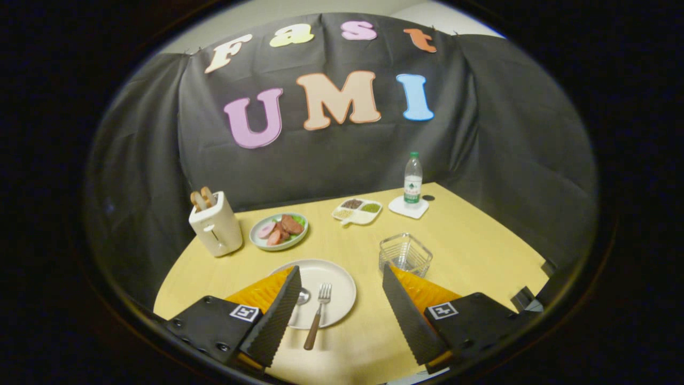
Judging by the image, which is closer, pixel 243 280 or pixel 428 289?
pixel 428 289

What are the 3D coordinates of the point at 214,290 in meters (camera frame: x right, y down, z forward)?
(-0.339, 0.269, 0.291)

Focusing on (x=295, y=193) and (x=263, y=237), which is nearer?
(x=263, y=237)

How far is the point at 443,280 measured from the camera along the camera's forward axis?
0.30 metres

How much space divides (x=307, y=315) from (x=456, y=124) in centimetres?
113.1

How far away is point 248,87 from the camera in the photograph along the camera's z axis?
1.839 feet

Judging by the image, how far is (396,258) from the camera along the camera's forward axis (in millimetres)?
377

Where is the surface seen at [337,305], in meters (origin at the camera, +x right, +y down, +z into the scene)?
(-0.016, 0.231, 0.278)

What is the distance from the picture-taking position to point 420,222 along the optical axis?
21.35 inches

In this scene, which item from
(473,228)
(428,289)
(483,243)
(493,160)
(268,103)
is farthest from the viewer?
(493,160)

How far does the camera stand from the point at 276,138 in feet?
2.30

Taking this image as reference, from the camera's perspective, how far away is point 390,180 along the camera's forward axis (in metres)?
0.87

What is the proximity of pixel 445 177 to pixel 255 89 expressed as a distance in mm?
1144

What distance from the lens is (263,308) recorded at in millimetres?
71

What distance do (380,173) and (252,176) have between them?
63.3 centimetres

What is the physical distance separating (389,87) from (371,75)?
0.373 feet

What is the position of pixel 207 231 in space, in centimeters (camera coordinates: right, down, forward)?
(-39.6, 10.5, 37.5)

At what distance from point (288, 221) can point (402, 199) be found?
452 mm

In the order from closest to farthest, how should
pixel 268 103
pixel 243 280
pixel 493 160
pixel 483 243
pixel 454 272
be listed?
pixel 454 272 → pixel 243 280 → pixel 483 243 → pixel 268 103 → pixel 493 160

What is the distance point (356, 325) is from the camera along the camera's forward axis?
0.23 metres

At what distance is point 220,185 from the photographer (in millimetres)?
742

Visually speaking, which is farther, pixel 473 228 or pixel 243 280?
pixel 473 228

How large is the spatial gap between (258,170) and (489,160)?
4.294 ft
